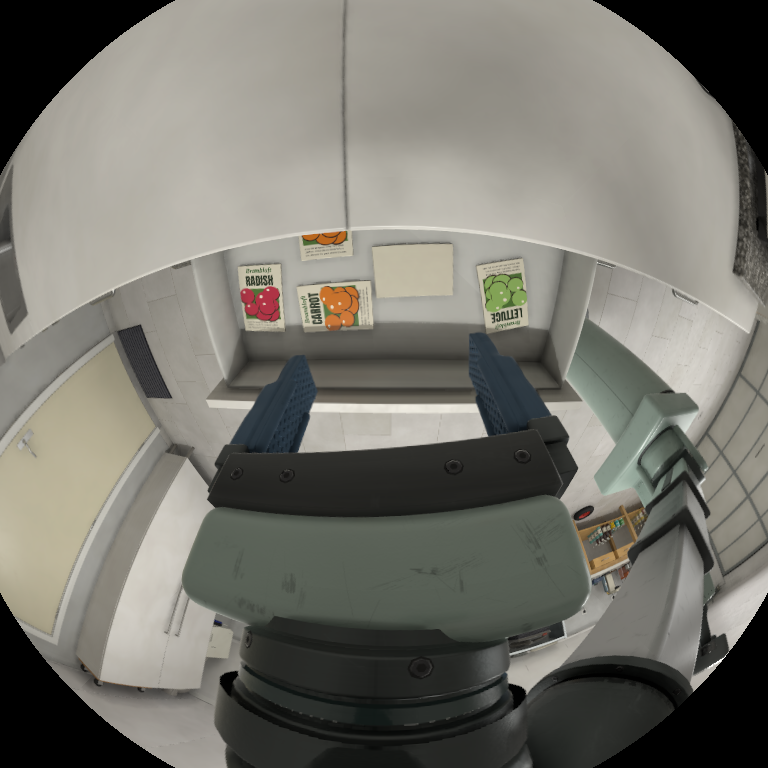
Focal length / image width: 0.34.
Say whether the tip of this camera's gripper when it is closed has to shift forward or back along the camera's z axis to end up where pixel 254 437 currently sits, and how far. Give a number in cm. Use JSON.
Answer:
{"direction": "back", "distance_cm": 5.8}

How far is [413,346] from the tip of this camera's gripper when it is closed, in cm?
26.2

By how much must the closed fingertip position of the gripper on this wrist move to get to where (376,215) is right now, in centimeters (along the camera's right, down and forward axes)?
(-0.9, -12.7, 3.4)

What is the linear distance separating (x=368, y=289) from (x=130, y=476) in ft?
7.745

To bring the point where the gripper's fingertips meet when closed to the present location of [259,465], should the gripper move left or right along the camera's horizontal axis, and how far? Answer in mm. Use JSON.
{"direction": "left", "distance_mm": 39}

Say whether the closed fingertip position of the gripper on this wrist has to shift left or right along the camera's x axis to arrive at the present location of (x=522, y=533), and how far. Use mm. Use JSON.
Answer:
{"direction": "right", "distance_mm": 25}

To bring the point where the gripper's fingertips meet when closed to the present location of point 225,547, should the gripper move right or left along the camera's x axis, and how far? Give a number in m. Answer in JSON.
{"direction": "left", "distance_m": 0.040}

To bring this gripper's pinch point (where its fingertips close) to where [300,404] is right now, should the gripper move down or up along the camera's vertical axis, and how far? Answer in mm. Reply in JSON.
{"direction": "down", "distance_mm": 23}

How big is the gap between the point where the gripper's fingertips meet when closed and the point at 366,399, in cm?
20.1

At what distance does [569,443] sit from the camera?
167.4 cm

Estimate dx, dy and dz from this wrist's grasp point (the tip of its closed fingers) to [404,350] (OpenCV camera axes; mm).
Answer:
(30, -41, 259)

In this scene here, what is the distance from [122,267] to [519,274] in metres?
0.549

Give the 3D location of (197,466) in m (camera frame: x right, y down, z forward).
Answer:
(-1.827, 0.808, 2.044)

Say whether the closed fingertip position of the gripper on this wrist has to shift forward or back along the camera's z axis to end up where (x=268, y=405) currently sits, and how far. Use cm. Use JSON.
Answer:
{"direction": "back", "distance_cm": 4.2}

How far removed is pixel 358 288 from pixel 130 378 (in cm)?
221.3

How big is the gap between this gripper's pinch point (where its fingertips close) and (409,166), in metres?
0.164

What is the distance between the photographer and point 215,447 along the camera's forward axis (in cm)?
183.0

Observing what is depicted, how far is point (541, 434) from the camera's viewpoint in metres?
0.071

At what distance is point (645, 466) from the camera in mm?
441

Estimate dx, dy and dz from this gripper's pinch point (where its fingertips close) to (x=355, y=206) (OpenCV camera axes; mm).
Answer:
(-26, -135, 29)
